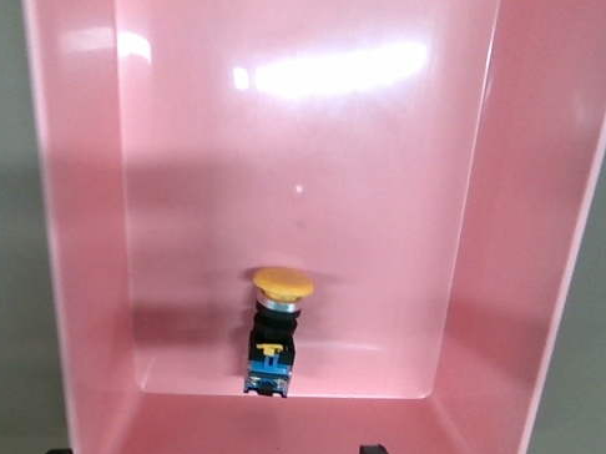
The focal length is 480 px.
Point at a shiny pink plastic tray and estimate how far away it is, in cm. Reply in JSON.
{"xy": [389, 137], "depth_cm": 29.3}
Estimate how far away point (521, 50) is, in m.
0.25
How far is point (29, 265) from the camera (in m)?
0.32
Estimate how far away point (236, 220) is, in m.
0.31
